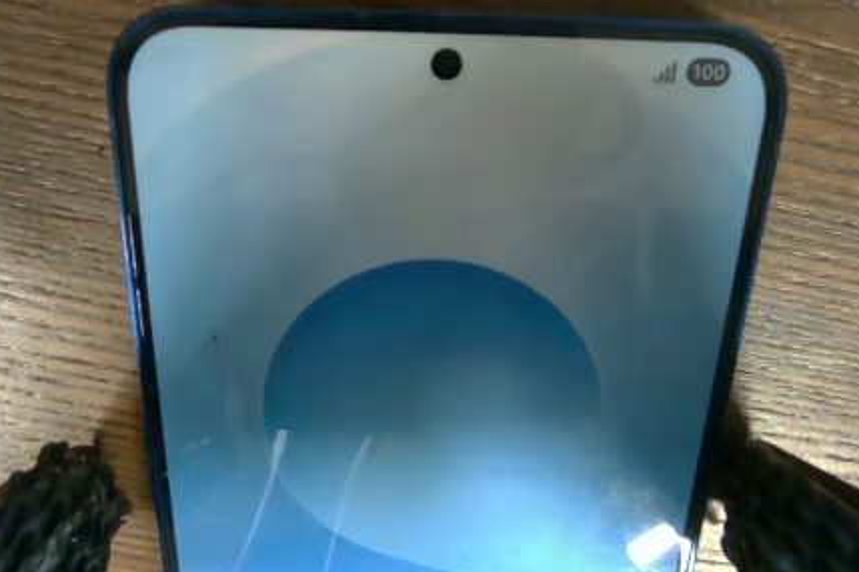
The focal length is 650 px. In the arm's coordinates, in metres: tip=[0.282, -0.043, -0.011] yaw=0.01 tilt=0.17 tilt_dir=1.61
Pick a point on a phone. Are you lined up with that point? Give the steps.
Phone: pixel (445, 197)
Where the gripper would land: (419, 478)
Gap right in the picture ~ 0.003 m
Gap up in the picture ~ 0.044 m
Picture right, in the arm's axes = (cos(yaw), sin(yaw)) = (cos(0.01), sin(0.01)) = (1.000, 0.010)
Picture up, in the arm's axes = (-sin(yaw), cos(yaw)) = (-0.010, 1.000)
Move = gap right * picture right + gap up * picture up = 0.003 * (1.000, 0.010) + 0.044 * (-0.010, 1.000) = (0.003, 0.044) m
New position = tip + move = (0.282, -0.043) + (0.003, 0.044) = (0.285, 0.001) m
Distance to move = sqrt(0.003**2 + 0.044**2) = 0.044 m
Lined up (within 0.02 m)? 0.044 >= 0.02, so no
